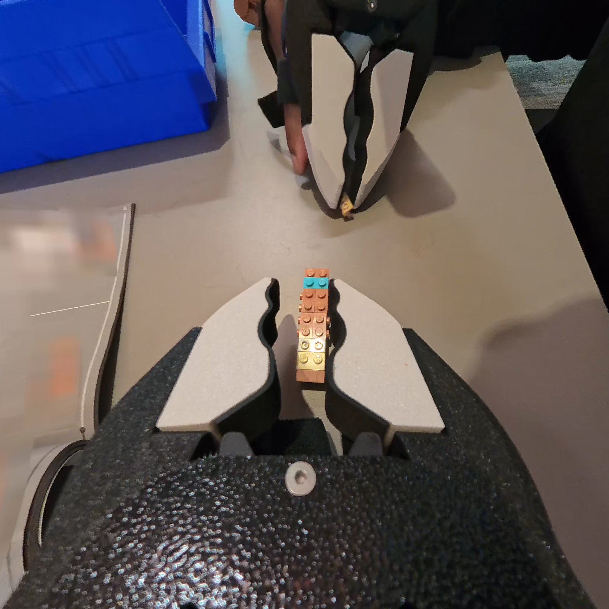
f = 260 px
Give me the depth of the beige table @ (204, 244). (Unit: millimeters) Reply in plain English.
The depth at the beige table @ (204, 244) is 201 mm.
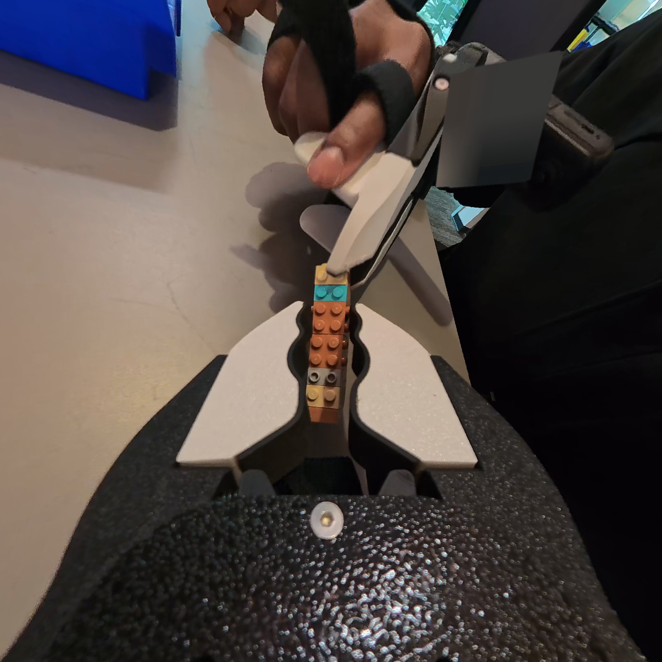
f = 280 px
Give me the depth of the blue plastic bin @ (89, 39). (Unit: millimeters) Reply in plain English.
The depth at the blue plastic bin @ (89, 39) is 171 mm.
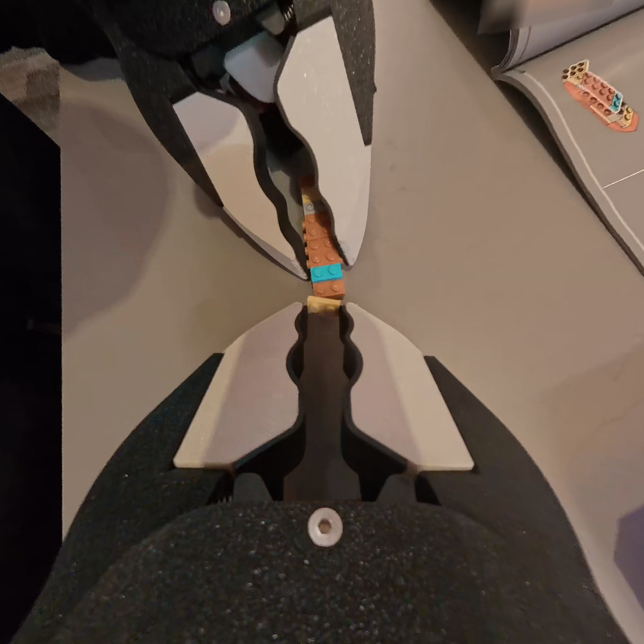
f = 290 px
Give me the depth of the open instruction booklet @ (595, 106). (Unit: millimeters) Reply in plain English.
The depth at the open instruction booklet @ (595, 106) is 163 mm.
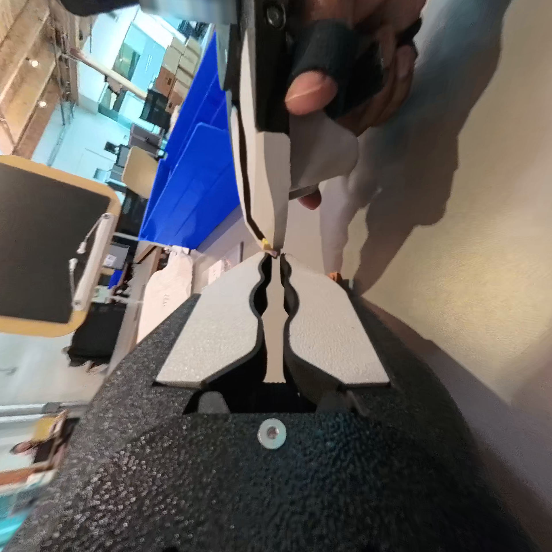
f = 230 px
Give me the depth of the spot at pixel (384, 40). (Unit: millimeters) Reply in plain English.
The depth at the spot at pixel (384, 40) is 121 mm.
